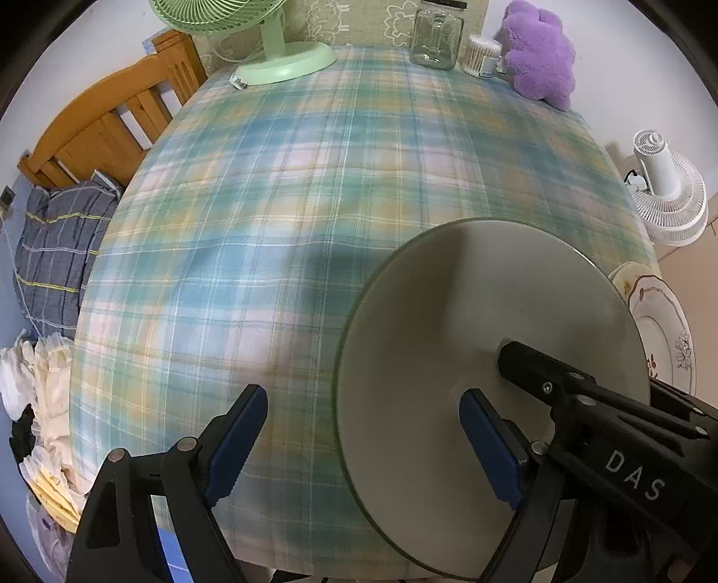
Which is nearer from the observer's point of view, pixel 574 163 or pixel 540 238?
pixel 540 238

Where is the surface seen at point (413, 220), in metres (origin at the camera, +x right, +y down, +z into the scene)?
(0.040, -0.072, 0.205)

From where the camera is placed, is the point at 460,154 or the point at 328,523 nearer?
the point at 328,523

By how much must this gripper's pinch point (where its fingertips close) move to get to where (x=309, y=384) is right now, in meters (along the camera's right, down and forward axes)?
(-0.033, 0.011, 0.039)

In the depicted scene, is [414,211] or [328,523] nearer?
[328,523]

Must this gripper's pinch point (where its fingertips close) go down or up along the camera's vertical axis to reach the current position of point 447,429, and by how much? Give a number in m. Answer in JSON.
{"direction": "down", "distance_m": 0.020}

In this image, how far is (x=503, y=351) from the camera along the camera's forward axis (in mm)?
122

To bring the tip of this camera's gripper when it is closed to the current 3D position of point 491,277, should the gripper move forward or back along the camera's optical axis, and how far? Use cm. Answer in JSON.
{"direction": "back", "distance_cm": 2.3}

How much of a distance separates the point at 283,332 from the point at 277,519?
131 mm

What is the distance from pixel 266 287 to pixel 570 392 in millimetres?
188

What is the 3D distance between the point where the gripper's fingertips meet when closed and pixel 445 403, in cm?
4.2

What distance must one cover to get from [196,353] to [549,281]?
0.722 ft

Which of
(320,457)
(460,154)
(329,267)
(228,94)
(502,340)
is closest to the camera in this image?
(502,340)

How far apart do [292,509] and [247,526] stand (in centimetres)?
4.0

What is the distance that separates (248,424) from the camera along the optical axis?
0.298 feet

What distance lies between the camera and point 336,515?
0.14 metres

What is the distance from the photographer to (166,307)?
0.601 feet

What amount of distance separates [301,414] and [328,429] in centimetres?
2.0

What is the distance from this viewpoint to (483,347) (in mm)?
124

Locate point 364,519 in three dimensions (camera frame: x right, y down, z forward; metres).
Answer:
(0.002, 0.135, 0.142)

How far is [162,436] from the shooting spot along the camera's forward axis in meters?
0.15

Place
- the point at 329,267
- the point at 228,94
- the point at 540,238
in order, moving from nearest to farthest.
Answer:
the point at 540,238, the point at 329,267, the point at 228,94

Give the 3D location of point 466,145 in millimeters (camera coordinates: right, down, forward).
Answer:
(111, -177, 237)

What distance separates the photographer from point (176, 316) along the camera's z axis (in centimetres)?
18.1

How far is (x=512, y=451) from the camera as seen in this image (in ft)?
0.22

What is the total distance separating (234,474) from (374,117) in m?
0.33

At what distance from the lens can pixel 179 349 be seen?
17.4 centimetres
